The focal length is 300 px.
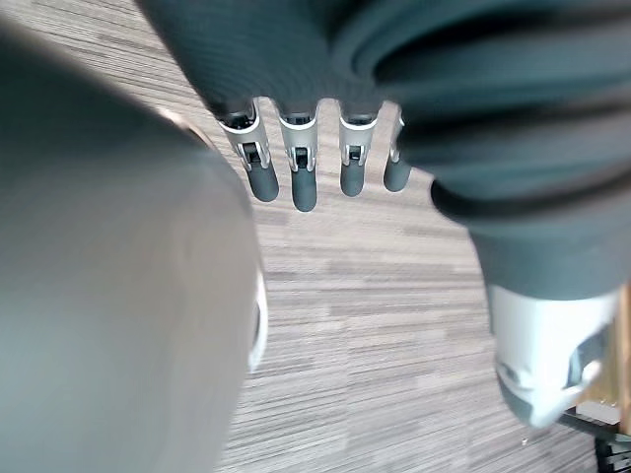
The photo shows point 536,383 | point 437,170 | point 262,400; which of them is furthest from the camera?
point 262,400

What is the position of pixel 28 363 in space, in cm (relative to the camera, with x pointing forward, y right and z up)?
(6.5, -6.5, -2.6)

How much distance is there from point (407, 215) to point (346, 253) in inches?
7.86

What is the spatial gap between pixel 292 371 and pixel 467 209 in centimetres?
58.1

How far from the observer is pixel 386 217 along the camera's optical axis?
70.2cm

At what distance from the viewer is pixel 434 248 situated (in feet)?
2.515

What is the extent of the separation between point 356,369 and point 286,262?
282 mm

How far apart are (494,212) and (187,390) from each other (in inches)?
4.42

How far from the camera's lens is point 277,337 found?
565 millimetres

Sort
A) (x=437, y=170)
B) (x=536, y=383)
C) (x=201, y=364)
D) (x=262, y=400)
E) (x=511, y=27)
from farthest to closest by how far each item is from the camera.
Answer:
(x=262, y=400)
(x=201, y=364)
(x=536, y=383)
(x=437, y=170)
(x=511, y=27)

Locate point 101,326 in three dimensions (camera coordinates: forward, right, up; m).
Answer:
(0.079, -0.059, -0.022)

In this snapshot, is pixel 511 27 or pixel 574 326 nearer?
pixel 511 27

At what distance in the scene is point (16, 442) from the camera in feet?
0.202

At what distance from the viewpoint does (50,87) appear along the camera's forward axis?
0.312 feet

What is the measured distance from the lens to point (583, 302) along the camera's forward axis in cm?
6.3

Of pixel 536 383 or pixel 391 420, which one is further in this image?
pixel 391 420

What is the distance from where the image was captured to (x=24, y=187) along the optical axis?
7.1 cm

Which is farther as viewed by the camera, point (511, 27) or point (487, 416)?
point (487, 416)

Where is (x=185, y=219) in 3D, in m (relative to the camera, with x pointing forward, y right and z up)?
(0.119, -0.055, 0.010)

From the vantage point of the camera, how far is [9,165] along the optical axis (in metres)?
0.071

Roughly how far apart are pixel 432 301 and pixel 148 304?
29.43 inches

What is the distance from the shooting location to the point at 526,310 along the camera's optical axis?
7.5cm

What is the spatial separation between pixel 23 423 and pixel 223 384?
0.074m
